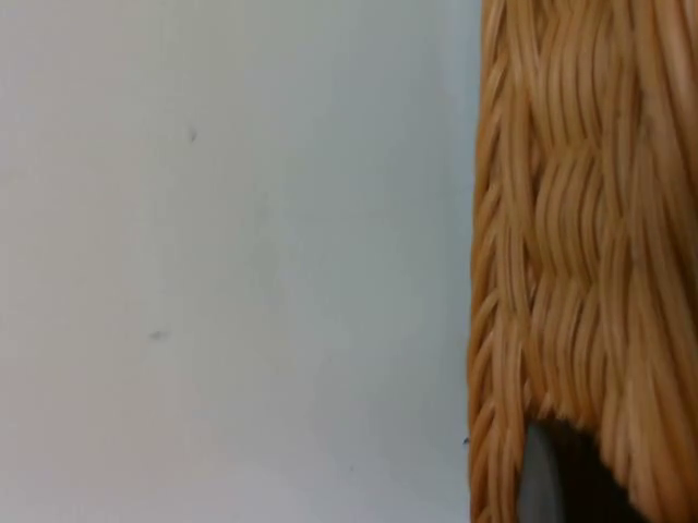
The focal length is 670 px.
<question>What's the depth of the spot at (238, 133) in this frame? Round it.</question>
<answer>24 centimeters</answer>
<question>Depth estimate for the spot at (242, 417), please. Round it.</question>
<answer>24 centimeters</answer>
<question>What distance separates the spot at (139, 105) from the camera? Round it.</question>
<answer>22 centimeters</answer>
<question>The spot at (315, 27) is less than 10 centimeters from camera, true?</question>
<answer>no</answer>
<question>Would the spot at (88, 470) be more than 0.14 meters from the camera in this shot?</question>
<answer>yes</answer>
